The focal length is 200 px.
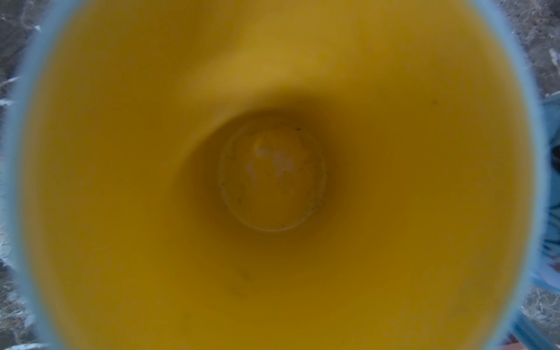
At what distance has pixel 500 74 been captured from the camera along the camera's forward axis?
0.146 ft

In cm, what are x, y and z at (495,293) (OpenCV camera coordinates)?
(4.8, 2.4, 4.3)

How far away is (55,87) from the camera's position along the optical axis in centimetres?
4.1

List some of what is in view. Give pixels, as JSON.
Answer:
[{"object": "yellow-lined mug", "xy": [273, 176]}]

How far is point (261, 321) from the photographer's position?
6.4 cm

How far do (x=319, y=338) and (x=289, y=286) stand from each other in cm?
2.1

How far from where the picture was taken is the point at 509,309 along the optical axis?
1.62 inches

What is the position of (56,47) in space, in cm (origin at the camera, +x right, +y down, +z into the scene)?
(-4.4, -2.4, 3.9)

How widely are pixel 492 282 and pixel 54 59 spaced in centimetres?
10.3

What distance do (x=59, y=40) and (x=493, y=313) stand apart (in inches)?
4.11

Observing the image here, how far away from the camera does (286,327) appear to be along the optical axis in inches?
2.47

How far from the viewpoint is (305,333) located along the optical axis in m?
0.061

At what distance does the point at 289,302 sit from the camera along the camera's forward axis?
7.3 centimetres

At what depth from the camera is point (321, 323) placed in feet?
0.203

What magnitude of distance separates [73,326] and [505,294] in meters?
0.092
